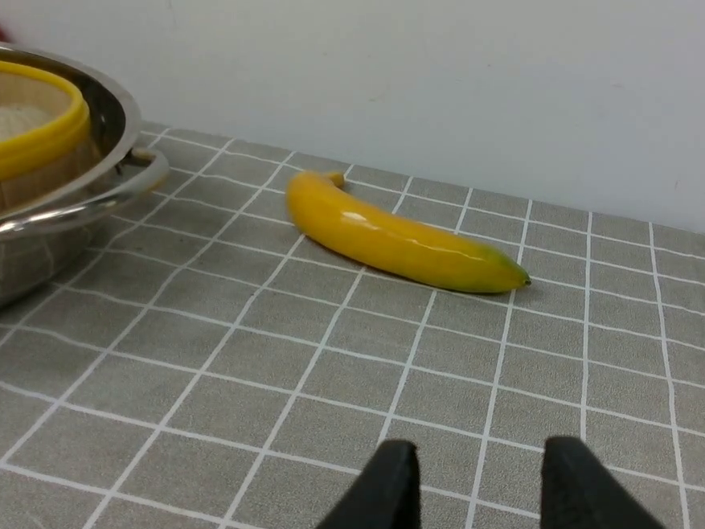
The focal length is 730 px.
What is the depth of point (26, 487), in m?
0.306
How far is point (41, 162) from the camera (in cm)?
36.9
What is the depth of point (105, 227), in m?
0.481
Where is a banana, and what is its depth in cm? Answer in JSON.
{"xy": [403, 236], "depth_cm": 46.2}
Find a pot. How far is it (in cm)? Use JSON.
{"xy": [26, 242], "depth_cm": 36.2}
